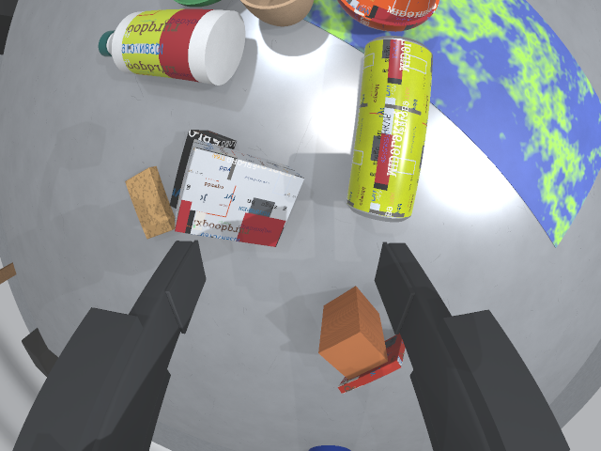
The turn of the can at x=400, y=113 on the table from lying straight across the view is 84°.
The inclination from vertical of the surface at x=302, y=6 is 4°.
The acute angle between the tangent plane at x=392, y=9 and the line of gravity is 90°.
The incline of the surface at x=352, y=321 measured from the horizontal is 90°.
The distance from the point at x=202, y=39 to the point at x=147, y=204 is 18 cm.
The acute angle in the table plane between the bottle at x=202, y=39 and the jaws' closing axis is 17°.
